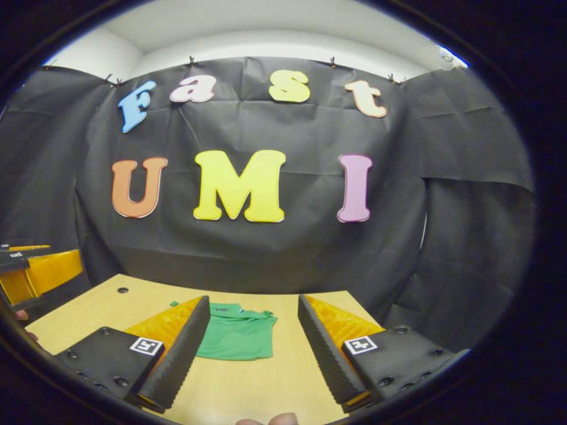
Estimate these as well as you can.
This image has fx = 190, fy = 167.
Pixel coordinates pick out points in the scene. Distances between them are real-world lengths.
d(the spot at pixel <173, 108>, the spot at pixel <292, 78>) ... 0.597 m
direct distance the spot at pixel <226, 229>–the spot at pixel <336, 284> ... 0.550 m
lens-to-spot at pixel <228, 259> distance ... 0.706 m
